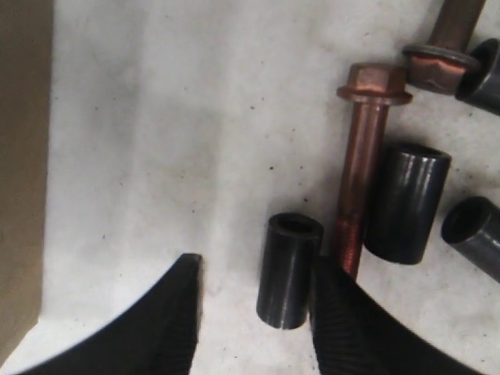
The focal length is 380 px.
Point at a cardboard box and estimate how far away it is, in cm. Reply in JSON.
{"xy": [22, 156], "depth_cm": 11.9}
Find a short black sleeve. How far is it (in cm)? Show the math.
Location: (289, 269)
Edges: (275, 327), (298, 213)
Apparent size = √((298 − 275)² + (327 − 213)²) = 116 px
Real size ≈ 3.8 cm
Depth = focal length × real size / apparent size = 380 × 3.8 / 116 = 12.4 cm
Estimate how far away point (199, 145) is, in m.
0.129
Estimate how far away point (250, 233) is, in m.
0.137
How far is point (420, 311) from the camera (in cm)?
13.8
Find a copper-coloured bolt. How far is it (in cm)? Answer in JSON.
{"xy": [367, 156], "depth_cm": 11.2}
